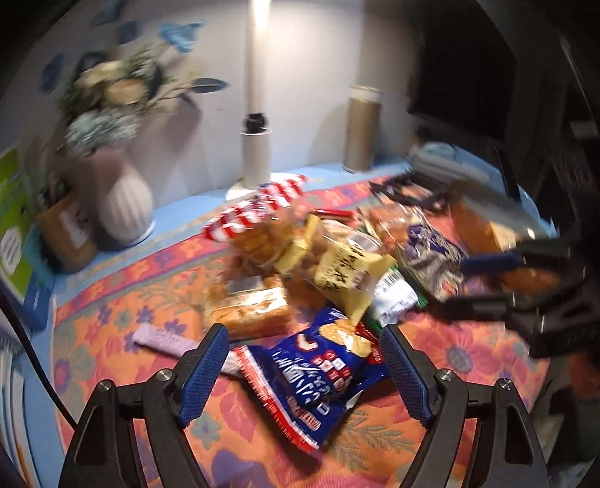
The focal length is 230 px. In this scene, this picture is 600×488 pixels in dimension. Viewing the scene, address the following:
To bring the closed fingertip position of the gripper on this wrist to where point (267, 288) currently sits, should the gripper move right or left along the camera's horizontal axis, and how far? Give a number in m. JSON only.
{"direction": "left", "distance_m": 0.030}

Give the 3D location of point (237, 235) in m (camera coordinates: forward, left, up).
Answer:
(0.176, 0.050, 0.024)

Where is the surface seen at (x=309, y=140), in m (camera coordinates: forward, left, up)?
(0.449, -0.019, 0.271)

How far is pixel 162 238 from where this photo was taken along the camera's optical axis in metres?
0.30

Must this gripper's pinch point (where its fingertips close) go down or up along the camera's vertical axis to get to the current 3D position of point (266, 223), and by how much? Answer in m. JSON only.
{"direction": "up", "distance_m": 0.070}

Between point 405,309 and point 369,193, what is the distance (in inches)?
9.67

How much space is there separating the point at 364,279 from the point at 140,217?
31.5cm

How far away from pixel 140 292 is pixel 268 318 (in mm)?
166

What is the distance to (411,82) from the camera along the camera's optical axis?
0.35m

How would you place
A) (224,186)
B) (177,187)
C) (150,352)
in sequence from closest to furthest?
1. (150,352)
2. (177,187)
3. (224,186)

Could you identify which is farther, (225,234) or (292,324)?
(292,324)

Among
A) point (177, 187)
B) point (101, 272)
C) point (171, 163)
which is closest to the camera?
point (101, 272)

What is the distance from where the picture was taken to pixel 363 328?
0.603 feet

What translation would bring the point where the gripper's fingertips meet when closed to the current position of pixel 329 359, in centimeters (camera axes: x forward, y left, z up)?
(2.0, -2.0, -3.0)

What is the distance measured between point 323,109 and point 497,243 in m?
0.41

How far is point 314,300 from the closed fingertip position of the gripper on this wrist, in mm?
106

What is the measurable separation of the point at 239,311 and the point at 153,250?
7.15 inches

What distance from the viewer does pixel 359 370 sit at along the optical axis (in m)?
0.16

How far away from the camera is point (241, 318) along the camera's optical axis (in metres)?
0.18

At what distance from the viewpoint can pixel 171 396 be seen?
0.06 metres

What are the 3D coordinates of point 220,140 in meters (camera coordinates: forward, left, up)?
(0.355, 0.146, 0.226)

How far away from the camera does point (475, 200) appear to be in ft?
1.22

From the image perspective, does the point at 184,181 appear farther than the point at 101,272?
Yes

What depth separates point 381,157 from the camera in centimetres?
58.1

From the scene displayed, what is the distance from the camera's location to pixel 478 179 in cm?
40.4

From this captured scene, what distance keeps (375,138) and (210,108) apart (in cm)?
33.9

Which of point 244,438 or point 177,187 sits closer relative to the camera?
point 244,438
